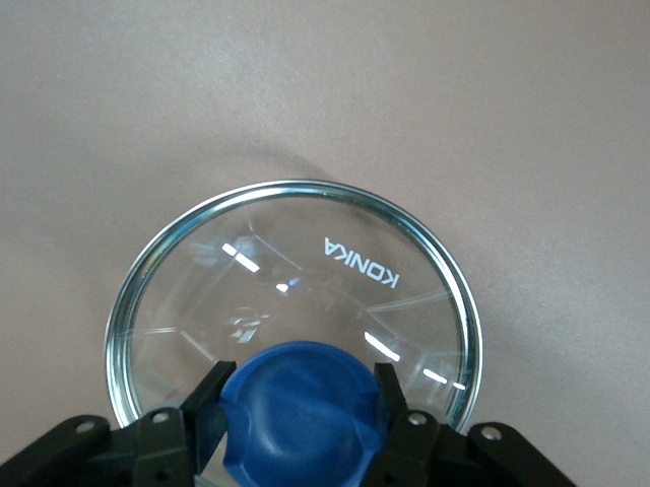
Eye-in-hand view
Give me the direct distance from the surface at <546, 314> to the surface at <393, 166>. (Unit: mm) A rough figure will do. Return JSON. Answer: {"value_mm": 135}
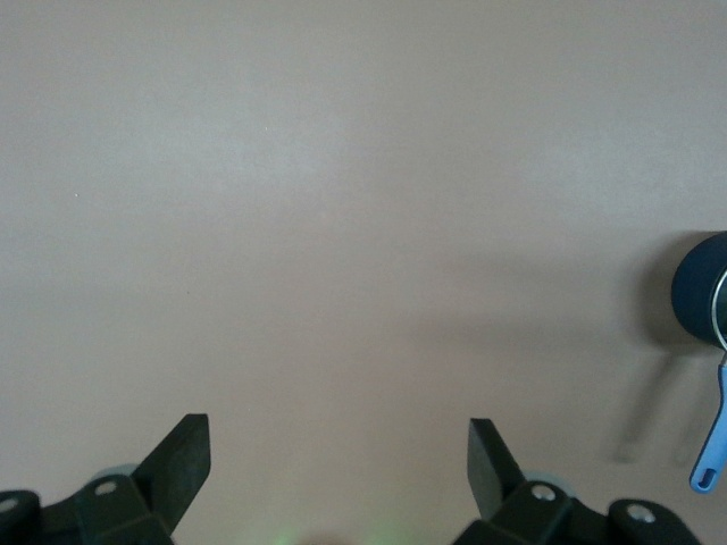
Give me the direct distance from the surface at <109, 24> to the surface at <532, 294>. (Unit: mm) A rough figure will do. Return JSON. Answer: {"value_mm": 673}
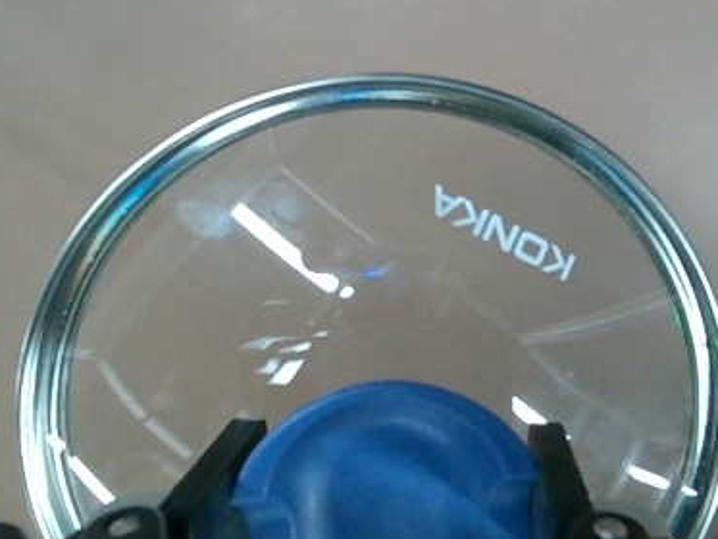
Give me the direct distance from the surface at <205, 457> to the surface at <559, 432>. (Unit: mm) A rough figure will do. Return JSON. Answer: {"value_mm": 69}
